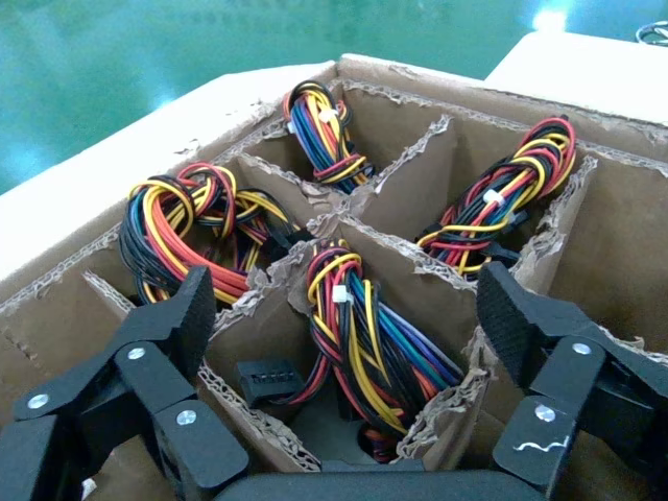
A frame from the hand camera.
Is the spot at 490,283 at less than 300 millimeters from the camera? True or false? True
How far into the scene is the spot at 184,151, counting from the camera? [millimetres] Roughly is fine. Tell me briefly. The depth of the spot at 184,151 is 244 millimeters.
What depth does the camera see the spot at 576,205 at? [millimetres] Roughly is fine. Tell me briefly. Along the camera's viewing axis, the spot at 576,205 is 229 millimeters out.
Is the spot at 281,98 set back farther from the camera than the spot at 339,280? True or false? True
